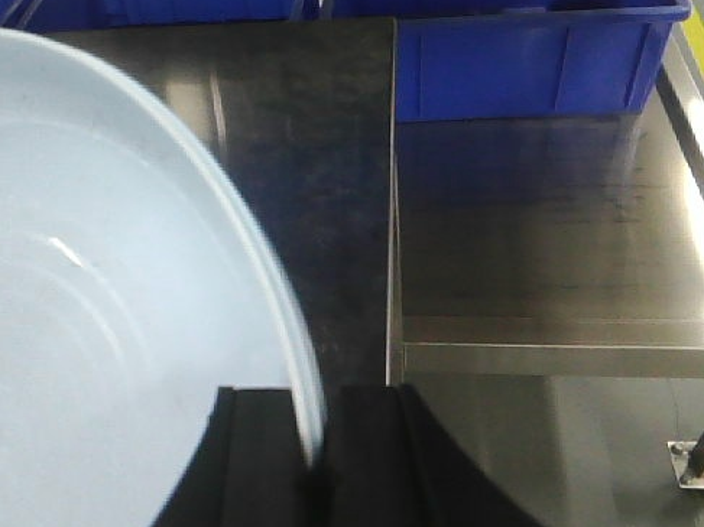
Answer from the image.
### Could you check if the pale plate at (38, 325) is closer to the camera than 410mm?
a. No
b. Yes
b. Yes

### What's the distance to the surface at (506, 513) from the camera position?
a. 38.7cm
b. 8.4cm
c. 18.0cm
b. 8.4cm

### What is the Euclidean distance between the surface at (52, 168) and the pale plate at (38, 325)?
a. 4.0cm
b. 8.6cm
a. 4.0cm

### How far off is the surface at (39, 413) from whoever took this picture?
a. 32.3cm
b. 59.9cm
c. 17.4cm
c. 17.4cm

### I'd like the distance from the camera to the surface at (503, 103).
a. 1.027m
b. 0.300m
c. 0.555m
a. 1.027m

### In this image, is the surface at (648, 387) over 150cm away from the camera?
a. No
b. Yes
a. No

